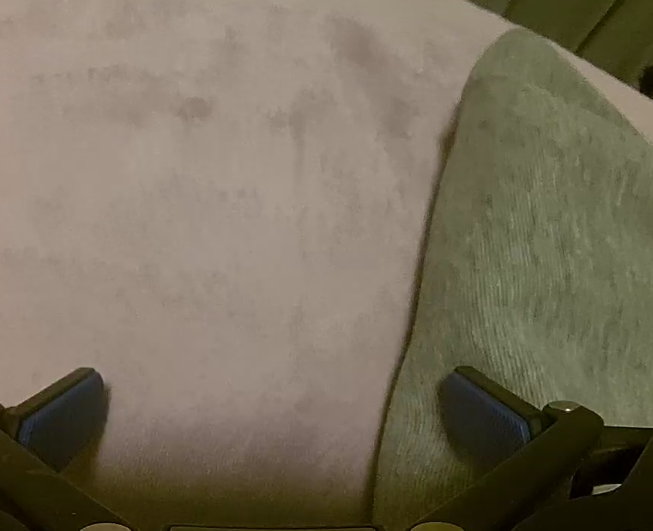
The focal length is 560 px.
distance the surface at (56, 136) and the pink plush bed cover at (5, 192)
[centimeters]
Approximately 3.6 cm.
How much farther from the viewer is the surface at (615, 57) than the surface at (344, 164), in centimeters?
Approximately 86.4 cm.
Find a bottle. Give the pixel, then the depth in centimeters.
Not in frame.
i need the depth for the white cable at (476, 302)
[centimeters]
Not visible.
The surface at (359, 498) and the surface at (292, 408): distance, in centimeters?
Approximately 3.7 cm.
